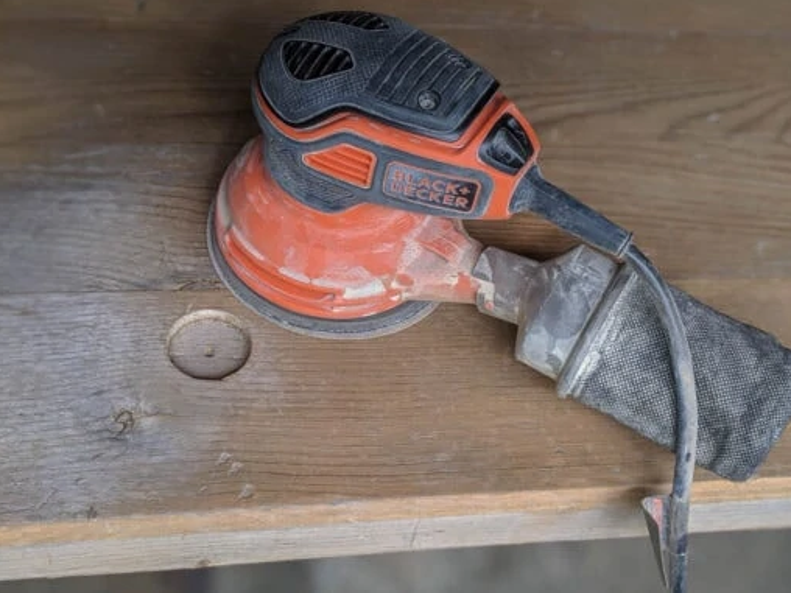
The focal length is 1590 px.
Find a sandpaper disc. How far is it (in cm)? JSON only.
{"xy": [312, 322], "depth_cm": 84.3}
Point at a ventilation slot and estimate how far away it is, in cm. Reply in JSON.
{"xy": [354, 19], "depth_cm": 78.7}
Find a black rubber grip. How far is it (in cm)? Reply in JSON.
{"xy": [372, 75], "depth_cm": 75.8}
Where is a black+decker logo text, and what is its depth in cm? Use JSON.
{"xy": [430, 189], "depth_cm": 76.6}
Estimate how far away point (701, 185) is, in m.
0.926
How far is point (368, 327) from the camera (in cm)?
84.5
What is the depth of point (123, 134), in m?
0.909
